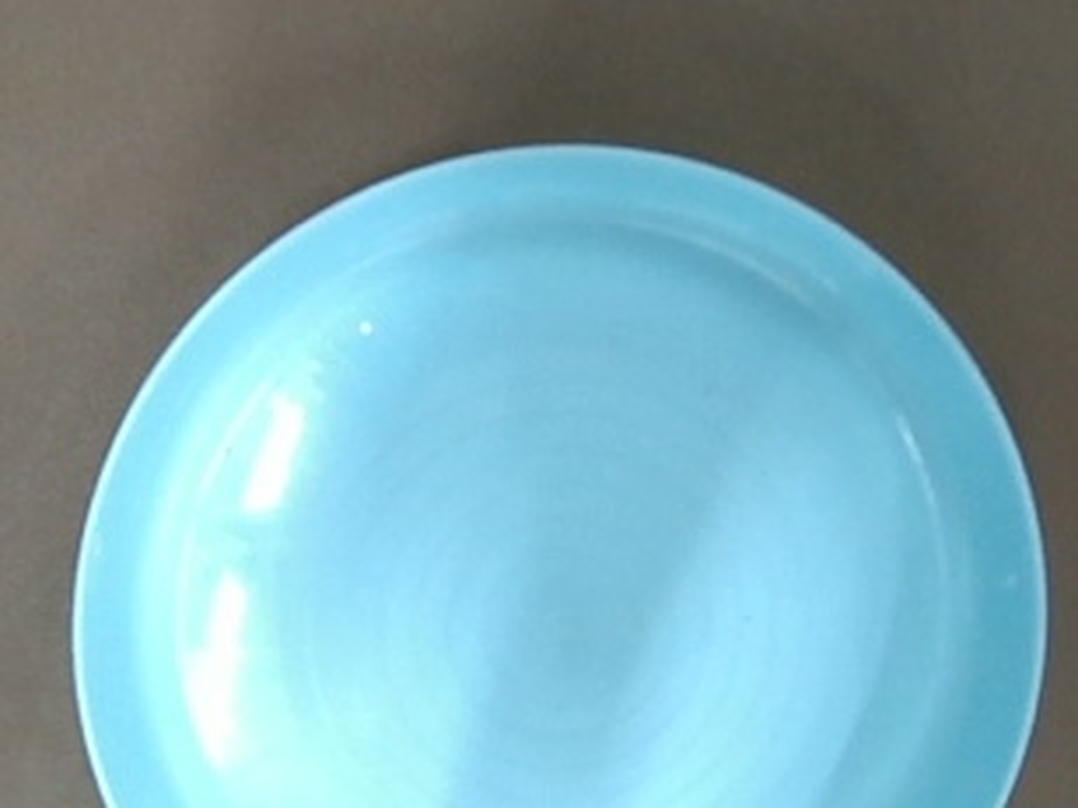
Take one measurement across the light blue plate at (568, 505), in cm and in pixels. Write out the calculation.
Physical size ≈ 18.2 cm
Edges: (100, 484), (1032, 693)
Apparent size = sqrt((1032 - 100)^2 + (693 - 484)^2) = 955 px
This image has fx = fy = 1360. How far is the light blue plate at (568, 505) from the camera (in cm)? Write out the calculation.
Distance from the camera = focal length * physical size / apparent size = 1360 * 18.2 / 955 = 25.9 cm
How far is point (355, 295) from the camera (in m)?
0.253
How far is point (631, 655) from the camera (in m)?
0.271
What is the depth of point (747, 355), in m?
0.262
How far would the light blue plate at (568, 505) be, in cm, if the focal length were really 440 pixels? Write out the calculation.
Distance from the camera = focal length * physical size / apparent size = 440 * 18.2 / 955 = 8.4 cm
